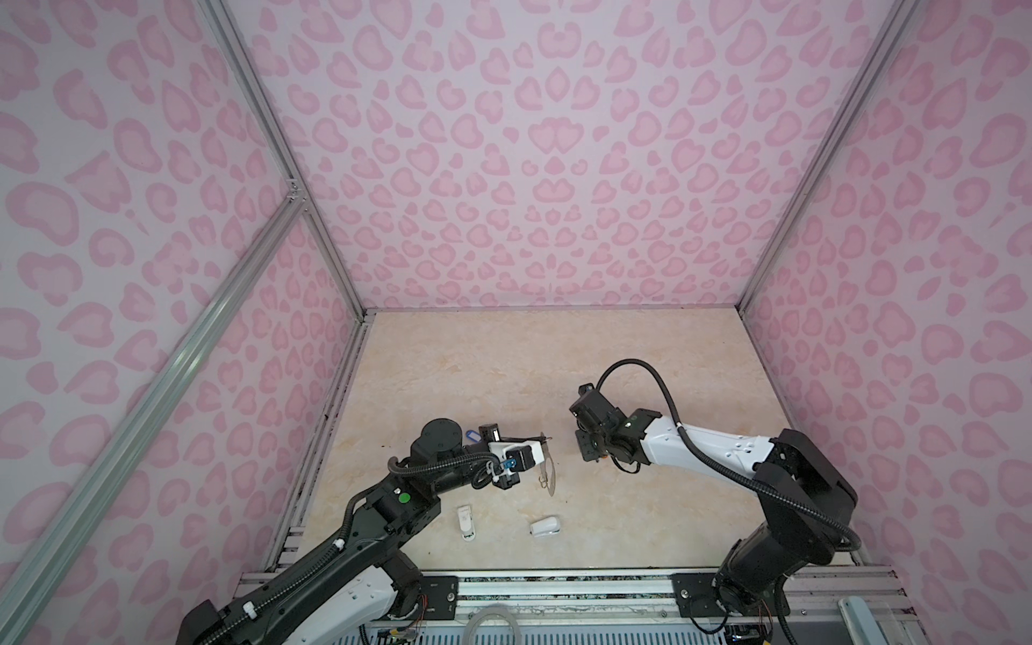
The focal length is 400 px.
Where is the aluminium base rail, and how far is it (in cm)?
(545, 597), 76.3 cm
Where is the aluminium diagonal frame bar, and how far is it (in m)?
(186, 345), 0.637 m
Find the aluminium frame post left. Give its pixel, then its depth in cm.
(244, 62), 74.0 cm
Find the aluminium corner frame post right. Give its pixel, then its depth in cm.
(902, 9), 69.2 cm
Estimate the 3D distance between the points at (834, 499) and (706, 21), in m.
0.815
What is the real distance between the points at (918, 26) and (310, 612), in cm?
128.0
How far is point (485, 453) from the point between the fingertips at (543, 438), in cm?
11.7
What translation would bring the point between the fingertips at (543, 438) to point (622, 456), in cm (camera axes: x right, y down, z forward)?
12.5, 1.8, -5.0
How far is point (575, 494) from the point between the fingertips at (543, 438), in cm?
25.7
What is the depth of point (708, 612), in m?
0.735
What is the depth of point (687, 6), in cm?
72.1
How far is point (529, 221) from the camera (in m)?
1.036
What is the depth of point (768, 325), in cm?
115.1
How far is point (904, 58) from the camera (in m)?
0.721
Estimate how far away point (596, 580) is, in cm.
77.5
